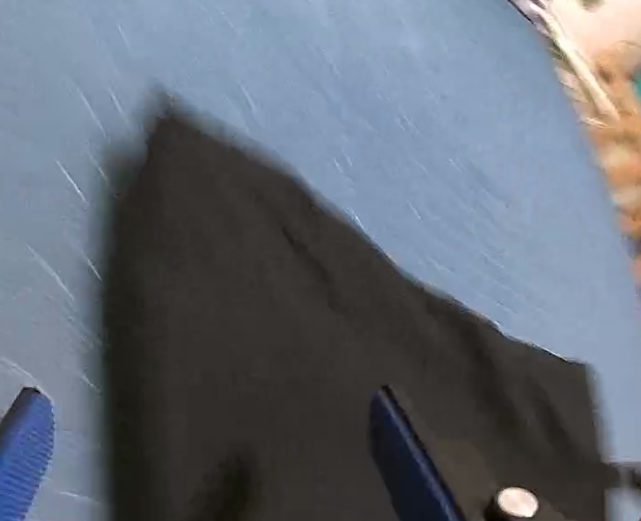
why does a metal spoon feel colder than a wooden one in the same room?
metal conducts heat away from your hand faster than wood does.
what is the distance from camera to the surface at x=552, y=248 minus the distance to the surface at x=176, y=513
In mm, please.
318 millimeters.
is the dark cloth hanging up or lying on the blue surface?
it's lying on the blue surface.
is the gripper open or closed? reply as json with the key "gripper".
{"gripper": "open"}
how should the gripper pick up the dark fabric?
pinch a raised fold or an edge gently and lift slowly so it doesn't slip or snag.
